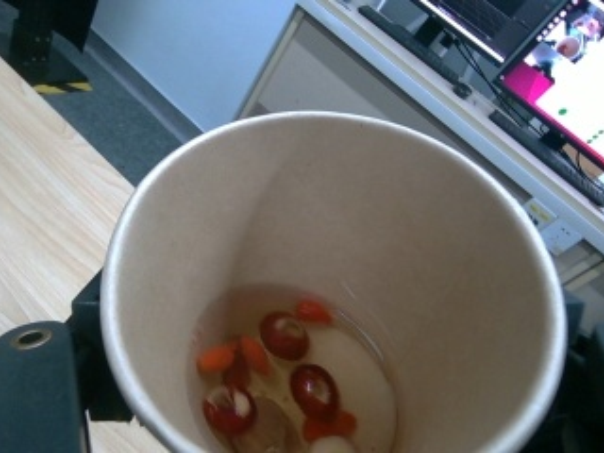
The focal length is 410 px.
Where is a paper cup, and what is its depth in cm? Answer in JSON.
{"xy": [325, 274], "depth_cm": 13.0}
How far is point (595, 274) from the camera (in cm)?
117.6
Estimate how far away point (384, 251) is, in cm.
11.1
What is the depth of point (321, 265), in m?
0.128
